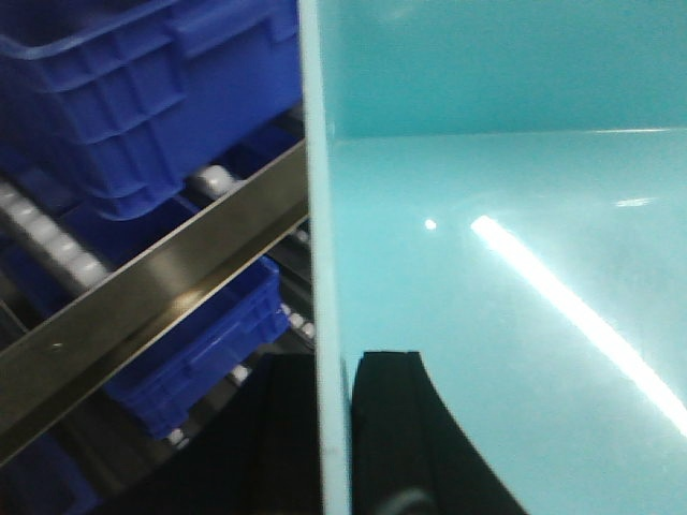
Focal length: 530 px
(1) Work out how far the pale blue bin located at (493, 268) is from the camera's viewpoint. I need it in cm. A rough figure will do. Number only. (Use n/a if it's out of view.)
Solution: 21
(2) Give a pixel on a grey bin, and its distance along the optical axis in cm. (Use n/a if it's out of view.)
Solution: n/a
